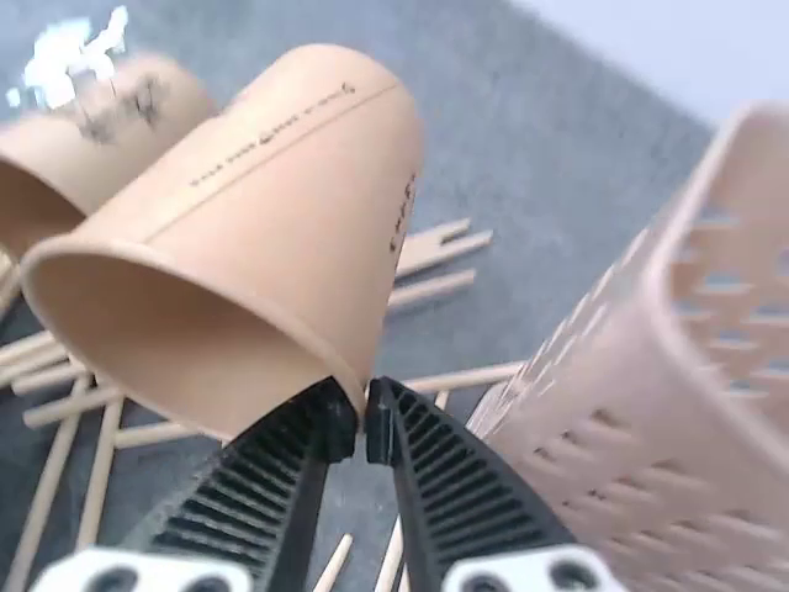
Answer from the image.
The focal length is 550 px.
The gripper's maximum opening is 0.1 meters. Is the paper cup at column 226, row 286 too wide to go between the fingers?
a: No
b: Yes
a
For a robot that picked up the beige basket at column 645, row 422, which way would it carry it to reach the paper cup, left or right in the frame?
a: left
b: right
a
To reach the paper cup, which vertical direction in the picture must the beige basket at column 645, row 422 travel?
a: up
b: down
a
